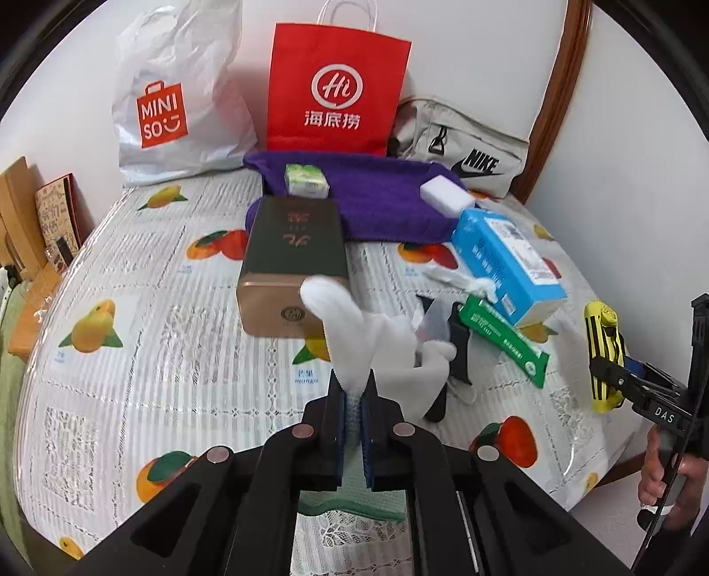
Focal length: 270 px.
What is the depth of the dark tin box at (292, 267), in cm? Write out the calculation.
True span ≈ 7.5 cm
Edges: (243, 263), (348, 273)
Span in the image = √((348 − 243)² + (273 − 263)²) = 105 px
Depth = focal length × true span ÷ span in the image = 270 × 7.5 ÷ 105 = 19.3 cm
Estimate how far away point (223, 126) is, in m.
0.31
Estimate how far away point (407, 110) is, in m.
0.43
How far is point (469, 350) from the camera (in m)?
0.24
